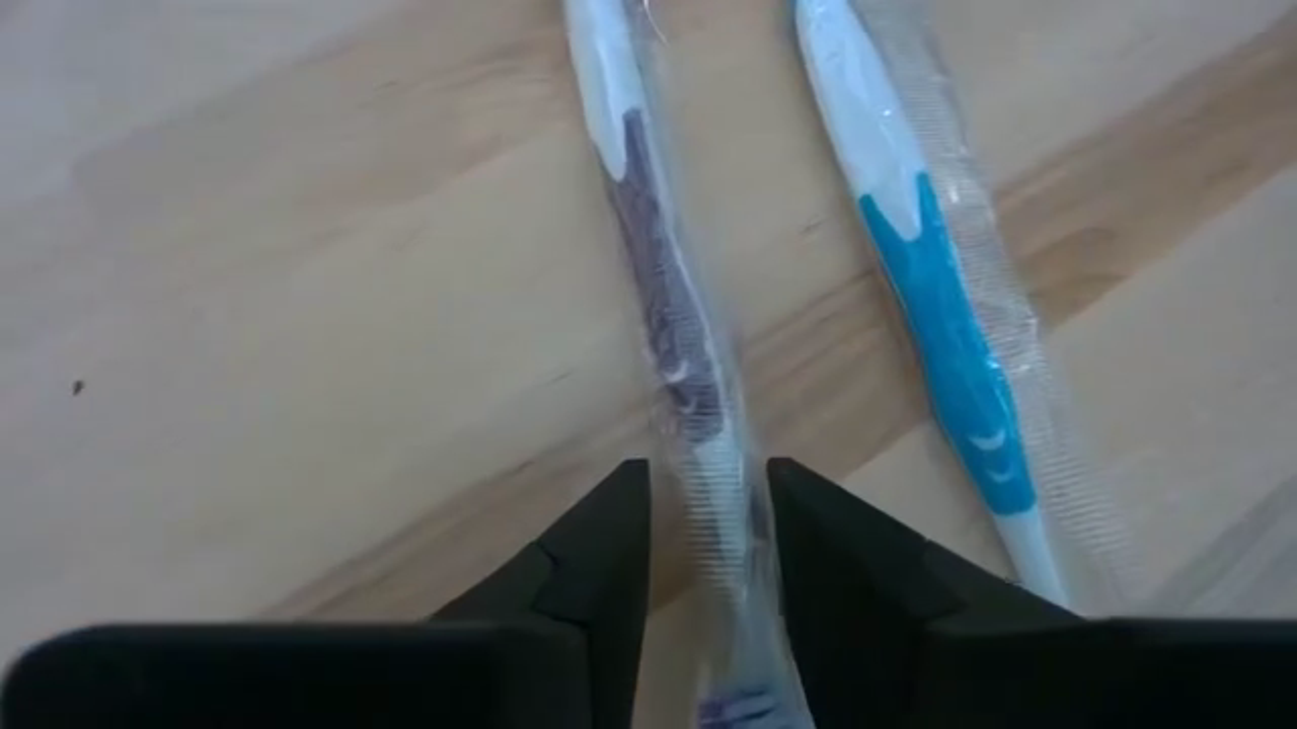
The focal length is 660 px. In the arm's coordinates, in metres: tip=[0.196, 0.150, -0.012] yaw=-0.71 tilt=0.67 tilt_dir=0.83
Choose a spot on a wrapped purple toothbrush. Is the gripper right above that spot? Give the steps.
Wrapped purple toothbrush: at (669, 365)
Going straight down, the gripper lands at: (713, 485)
Gap right in the picture ~ -0.008 m
Gap up in the picture ~ 0.021 m
Picture right, in the arm's axes = (cos(yaw), sin(yaw)) = (cos(-0.71), sin(-0.71)) = (0.758, -0.652)
Picture up, in the arm's axes = (-sin(yaw), cos(yaw)) = (0.652, 0.758)
Move = gap right * picture right + gap up * picture up = -0.008 * (0.758, -0.652) + 0.021 * (0.652, 0.758) = (0.008, 0.021) m
Target = tip + move = (0.196, 0.150) + (0.008, 0.021) = (0.204, 0.171) m
Distance to move = sqrt(0.008**2 + 0.021**2) = 0.022 m
Lined up (within 0.02 m)? 0.022 >= 0.02, so no
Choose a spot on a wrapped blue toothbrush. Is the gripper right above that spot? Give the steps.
Wrapped blue toothbrush: at (937, 345)
Going straight down, the gripper lands at: (713, 485)
Gap right in the picture ~ 0.039 m
Gap up in the picture ~ 0.023 m
Picture right, in the arm's axes = (cos(yaw), sin(yaw)) = (cos(-0.71), sin(-0.71)) = (0.758, -0.652)
Picture up, in the arm's axes = (-sin(yaw), cos(yaw)) = (0.652, 0.758)
Move = gap right * picture right + gap up * picture up = 0.039 * (0.758, -0.652) + 0.023 * (0.652, 0.758) = (0.045, -0.008) m
Target = tip + move = (0.196, 0.150) + (0.045, -0.008) = (0.241, 0.142) m
Distance to move = sqrt(0.045**2 + (-0.008)**2) = 0.046 m
Lined up (within 0.02 m)? 0.046 >= 0.02, so no
